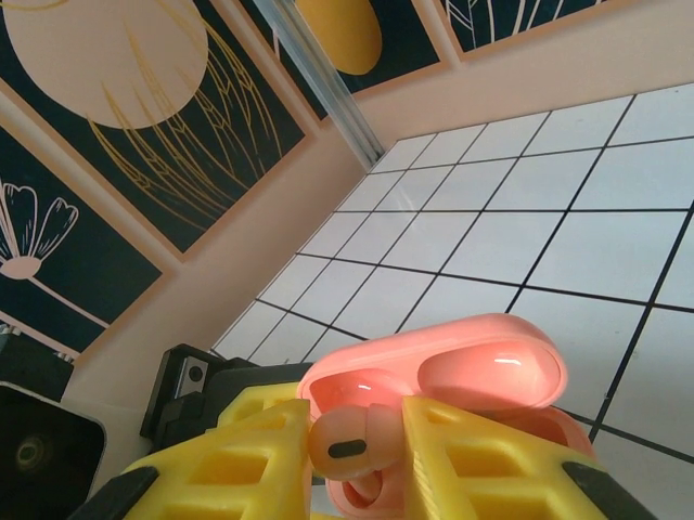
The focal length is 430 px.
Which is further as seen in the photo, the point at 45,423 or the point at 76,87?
the point at 76,87

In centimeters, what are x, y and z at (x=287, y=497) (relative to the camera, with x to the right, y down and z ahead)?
(-0.8, 3.4, 6.1)

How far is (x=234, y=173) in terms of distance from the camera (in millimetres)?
715

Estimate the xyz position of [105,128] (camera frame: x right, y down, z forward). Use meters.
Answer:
(-0.340, -0.192, 0.599)

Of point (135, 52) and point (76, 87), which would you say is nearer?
point (76, 87)

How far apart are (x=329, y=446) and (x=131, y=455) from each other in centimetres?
8.9

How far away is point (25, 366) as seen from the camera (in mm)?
111

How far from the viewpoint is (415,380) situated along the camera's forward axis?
91 millimetres

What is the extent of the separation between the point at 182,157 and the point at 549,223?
531mm

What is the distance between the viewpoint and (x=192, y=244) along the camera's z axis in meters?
0.683

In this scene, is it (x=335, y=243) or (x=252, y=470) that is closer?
(x=252, y=470)

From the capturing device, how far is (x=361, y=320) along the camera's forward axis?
48.2 centimetres

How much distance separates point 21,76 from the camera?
1.769 ft

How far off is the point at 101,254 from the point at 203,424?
1.875 ft

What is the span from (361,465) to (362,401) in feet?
0.074

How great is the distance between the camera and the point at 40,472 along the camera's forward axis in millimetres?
100

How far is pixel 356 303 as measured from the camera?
0.509 meters

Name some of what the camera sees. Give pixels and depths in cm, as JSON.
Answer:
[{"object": "open lid", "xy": [477, 363], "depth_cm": 8.8}]
